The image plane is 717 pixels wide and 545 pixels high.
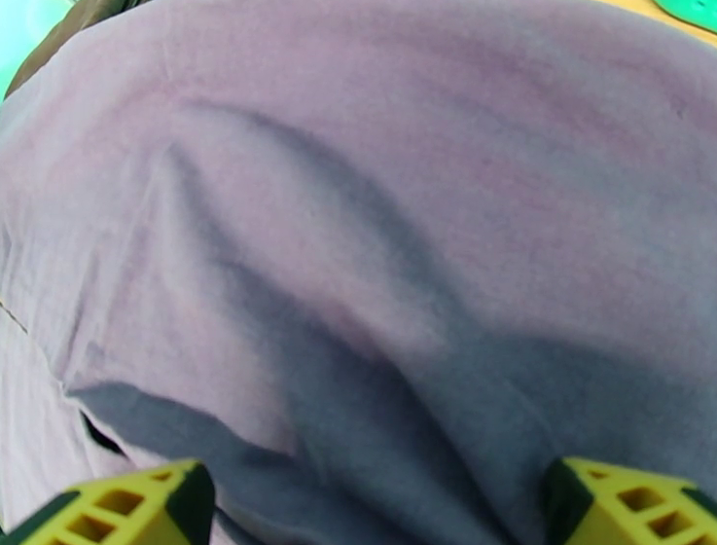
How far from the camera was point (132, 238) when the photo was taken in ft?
0.579

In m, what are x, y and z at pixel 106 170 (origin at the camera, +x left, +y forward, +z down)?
(0.156, 0.208, -0.063)

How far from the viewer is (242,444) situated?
0.410 feet

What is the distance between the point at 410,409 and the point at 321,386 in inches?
1.06

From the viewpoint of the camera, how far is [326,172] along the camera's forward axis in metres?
0.139

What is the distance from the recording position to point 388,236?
12.3 cm

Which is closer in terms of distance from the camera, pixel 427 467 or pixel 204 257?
pixel 427 467

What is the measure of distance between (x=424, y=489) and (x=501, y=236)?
73mm

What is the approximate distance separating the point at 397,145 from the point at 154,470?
122mm

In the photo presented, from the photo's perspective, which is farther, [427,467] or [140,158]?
[140,158]

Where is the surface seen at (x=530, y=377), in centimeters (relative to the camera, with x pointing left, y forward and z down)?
(-4.5, 9.9, 2.7)

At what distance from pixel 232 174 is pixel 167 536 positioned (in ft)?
0.433

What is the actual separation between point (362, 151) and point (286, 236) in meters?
0.039

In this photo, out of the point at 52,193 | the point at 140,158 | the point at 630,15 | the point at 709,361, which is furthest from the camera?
the point at 52,193

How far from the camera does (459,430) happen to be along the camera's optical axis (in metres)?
0.097

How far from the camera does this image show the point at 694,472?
0.068 meters

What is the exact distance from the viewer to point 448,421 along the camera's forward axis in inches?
3.92

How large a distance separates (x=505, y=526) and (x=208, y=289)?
4.93 inches

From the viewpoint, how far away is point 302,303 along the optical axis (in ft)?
0.424

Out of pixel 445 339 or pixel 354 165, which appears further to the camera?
pixel 354 165

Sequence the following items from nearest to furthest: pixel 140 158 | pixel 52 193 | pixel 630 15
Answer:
pixel 630 15 → pixel 140 158 → pixel 52 193

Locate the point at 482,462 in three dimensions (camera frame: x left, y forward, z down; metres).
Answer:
(-0.031, 0.093, 0.048)

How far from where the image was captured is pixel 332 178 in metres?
0.138
